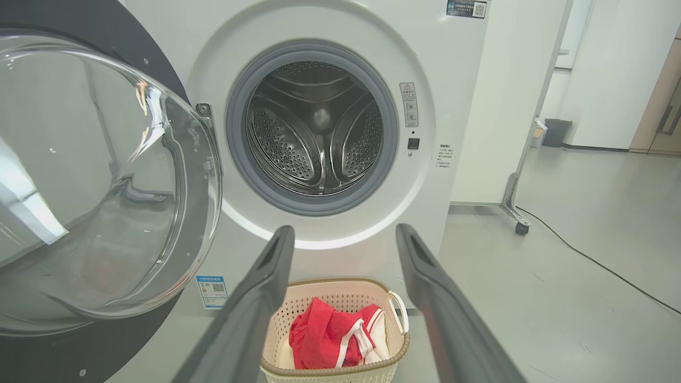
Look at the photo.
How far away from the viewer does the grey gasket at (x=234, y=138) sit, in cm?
The depth is 50.7 centimetres.
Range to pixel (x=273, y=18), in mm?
The camera is 419 millimetres from pixel (x=273, y=18).
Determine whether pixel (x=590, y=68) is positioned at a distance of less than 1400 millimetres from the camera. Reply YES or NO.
NO
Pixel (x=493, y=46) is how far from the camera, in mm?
It's roughly 966 millimetres from the lens.
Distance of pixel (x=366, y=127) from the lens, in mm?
Pixel (x=366, y=127) sits about 509 millimetres away.
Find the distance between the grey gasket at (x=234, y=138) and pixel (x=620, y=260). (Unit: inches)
The distance is about 55.0 inches.
